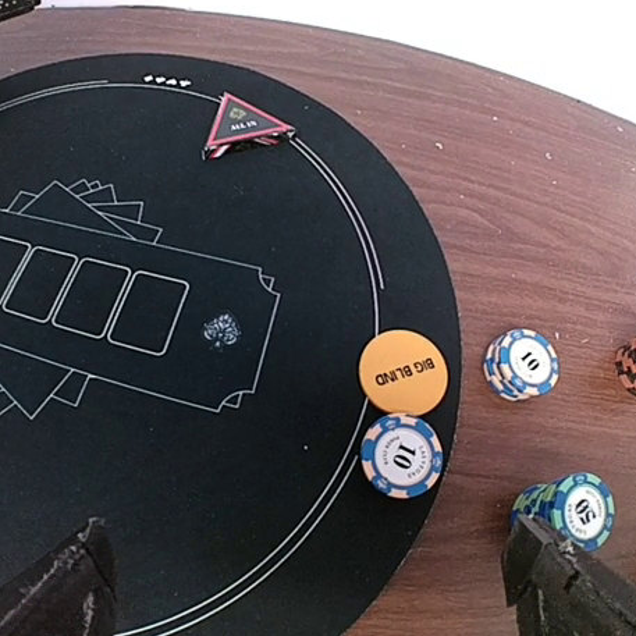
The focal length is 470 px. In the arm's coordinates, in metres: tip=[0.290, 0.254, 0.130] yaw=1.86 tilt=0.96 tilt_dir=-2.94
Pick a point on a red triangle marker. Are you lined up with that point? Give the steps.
Red triangle marker: at (242, 125)
Where the gripper would land if lowered straight down: (286, 557)
Offset right in the picture ≈ -0.032 m
Offset up in the picture ≈ 0.266 m
Picture right, in the arm's axes = (cos(yaw), sin(yaw)) = (cos(1.86), sin(1.86)) = (-0.285, 0.958)
Picture up, in the arm's axes = (-sin(yaw), cos(yaw)) = (-0.958, -0.285)
Move = offset right * picture right + offset up * picture up = -0.032 * (-0.285, 0.958) + 0.266 * (-0.958, -0.285) = (-0.246, -0.106) m
Target = tip + move = (0.290, 0.254) + (-0.246, -0.106) = (0.044, 0.148) m
Length of the move = sqrt((-0.246)^2 + (-0.106)^2) = 0.268 m
Lined up (within 0.02 m)? 0.268 >= 0.02, so no
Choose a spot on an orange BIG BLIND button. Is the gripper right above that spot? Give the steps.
Orange BIG BLIND button: at (404, 372)
Where the gripper would land if lowered straight down: (286, 557)
Offset right in the picture ≈ 0.062 m
Offset up in the picture ≈ 0.092 m
Picture right, in the arm's axes = (cos(yaw), sin(yaw)) = (cos(1.86), sin(1.86)) = (-0.285, 0.958)
Picture up, in the arm's axes = (-sin(yaw), cos(yaw)) = (-0.958, -0.285)
Move = offset right * picture right + offset up * picture up = 0.062 * (-0.285, 0.958) + 0.092 * (-0.958, -0.285) = (-0.106, 0.033) m
Target = tip + move = (0.290, 0.254) + (-0.106, 0.033) = (0.184, 0.287) m
Length of the move = sqrt((-0.106)^2 + 0.033^2) = 0.111 m
Lined up (within 0.02 m)? 0.111 >= 0.02, so no
